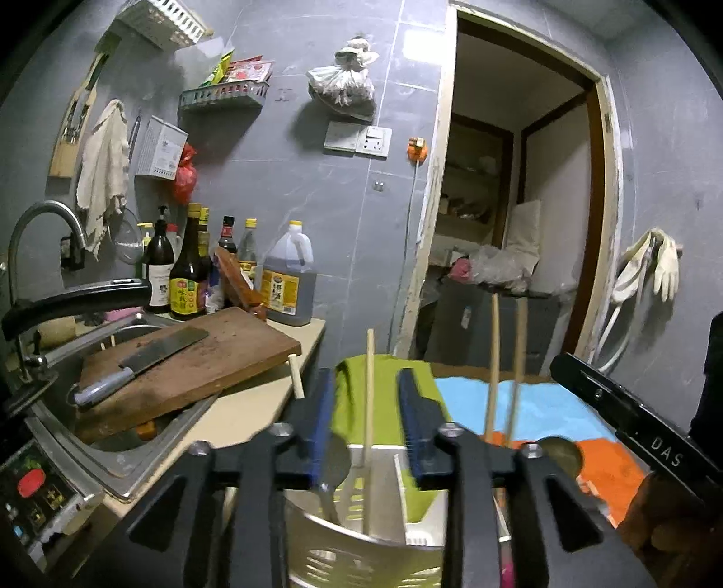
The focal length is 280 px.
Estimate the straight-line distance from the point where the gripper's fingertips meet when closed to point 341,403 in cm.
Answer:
28.0

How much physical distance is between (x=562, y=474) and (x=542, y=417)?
0.437m

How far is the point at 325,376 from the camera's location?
117mm

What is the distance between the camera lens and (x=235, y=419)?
297 millimetres

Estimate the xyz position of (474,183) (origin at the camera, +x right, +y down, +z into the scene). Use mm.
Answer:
(858, -933, 1866)

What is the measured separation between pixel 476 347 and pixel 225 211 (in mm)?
1105

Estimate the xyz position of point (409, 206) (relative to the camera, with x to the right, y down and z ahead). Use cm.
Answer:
(12.3, -26.0, 69.3)

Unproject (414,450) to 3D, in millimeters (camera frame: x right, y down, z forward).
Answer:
(15, 43, 74)

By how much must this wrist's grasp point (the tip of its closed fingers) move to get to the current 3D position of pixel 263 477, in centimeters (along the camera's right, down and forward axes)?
(-2.6, 1.0, -7.2)

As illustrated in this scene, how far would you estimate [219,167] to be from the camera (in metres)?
0.665

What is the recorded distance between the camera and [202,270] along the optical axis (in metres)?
0.561

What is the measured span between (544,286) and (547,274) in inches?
2.75

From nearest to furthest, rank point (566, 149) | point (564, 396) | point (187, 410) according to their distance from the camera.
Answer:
point (187, 410) < point (564, 396) < point (566, 149)

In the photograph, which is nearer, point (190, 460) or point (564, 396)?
point (190, 460)

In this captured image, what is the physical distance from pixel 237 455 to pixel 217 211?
80.0cm

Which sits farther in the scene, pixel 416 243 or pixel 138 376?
pixel 416 243

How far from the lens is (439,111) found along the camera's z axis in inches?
24.78

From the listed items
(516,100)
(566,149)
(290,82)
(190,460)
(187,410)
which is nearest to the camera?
(190,460)

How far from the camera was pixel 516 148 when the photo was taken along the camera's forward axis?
1650 millimetres

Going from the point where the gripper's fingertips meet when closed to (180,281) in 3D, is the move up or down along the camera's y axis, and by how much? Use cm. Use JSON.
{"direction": "up", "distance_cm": 8.8}

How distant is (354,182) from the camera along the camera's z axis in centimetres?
67.8

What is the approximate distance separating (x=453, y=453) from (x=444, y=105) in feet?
2.815

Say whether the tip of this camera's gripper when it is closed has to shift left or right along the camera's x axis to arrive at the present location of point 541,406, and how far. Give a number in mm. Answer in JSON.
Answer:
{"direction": "right", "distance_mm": 326}

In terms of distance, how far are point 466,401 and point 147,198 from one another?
879 millimetres

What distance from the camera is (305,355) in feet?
1.722

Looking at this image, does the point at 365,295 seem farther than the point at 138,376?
Yes

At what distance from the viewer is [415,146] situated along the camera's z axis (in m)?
0.632
